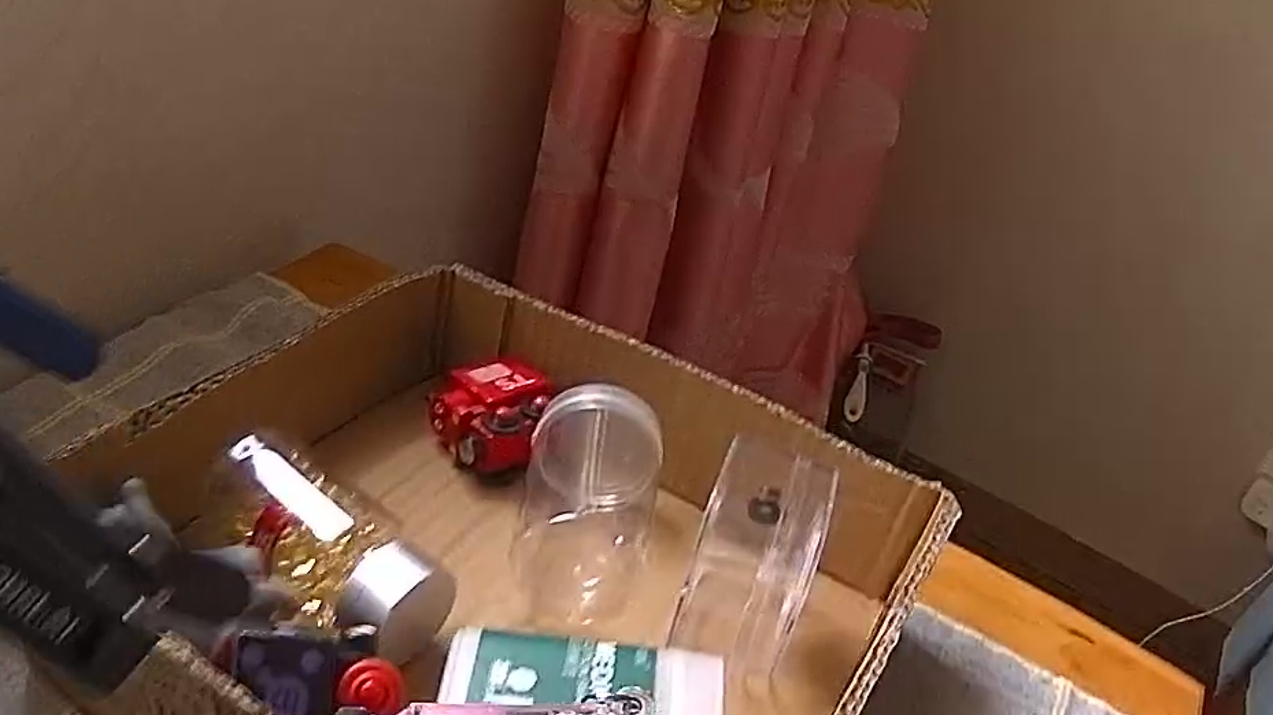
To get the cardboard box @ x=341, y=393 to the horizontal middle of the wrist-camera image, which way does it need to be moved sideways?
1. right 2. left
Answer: 1
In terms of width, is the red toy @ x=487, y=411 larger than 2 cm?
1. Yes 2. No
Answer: 1
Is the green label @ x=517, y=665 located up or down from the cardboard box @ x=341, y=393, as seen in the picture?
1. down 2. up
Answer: 1
